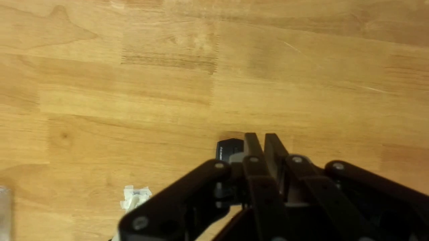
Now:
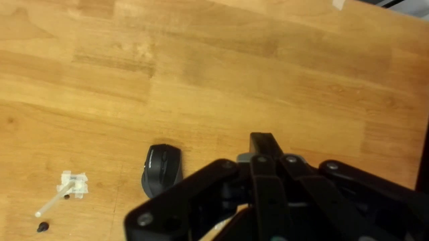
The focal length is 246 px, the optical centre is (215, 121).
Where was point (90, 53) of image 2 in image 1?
[140, 51]
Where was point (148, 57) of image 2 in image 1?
[207, 49]
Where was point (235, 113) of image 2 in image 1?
[313, 109]
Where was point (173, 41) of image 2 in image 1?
[235, 27]
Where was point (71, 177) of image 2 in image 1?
[134, 192]
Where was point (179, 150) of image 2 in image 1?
hidden
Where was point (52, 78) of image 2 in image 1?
[102, 84]
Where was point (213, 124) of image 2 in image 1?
[287, 123]
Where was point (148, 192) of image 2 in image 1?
hidden
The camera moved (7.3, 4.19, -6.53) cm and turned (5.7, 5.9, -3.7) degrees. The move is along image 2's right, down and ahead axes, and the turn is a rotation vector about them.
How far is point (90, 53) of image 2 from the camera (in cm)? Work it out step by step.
Match in image 1: (140, 51)
Lens distortion: small
Without the rotation = (140, 51) rotated by (-5.7, -5.9, 3.7) degrees = (118, 69)
Disparity in x = 118 − 90 = 28 px
Pixels from centre = 118 − 215 = -97 px
Depth = (focal length × move right − pixels from centre × move ahead) / disparity = (246 × 7.3 − (-97) × (-6.53)) / 28 = (1795.8 − 633.41) / 28 = 1162.39 / 28 = 41.5 cm
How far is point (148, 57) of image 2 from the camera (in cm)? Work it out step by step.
Match in image 1: (207, 49)
Lens distortion: small
Without the rotation = (207, 49) rotated by (-5.7, -5.9, 3.7) degrees = (186, 73)
Disparity in x = 186 − 148 = 38 px
Pixels from centre = 186 − 215 = -29 px
Depth = (focal length × move right − pixels from centre × move ahead) / disparity = (246 × 7.3 − (-29) × (-6.53)) / 38 = (1795.8 − 189.37) / 38 = 1606.43 / 38 = 42.3 cm
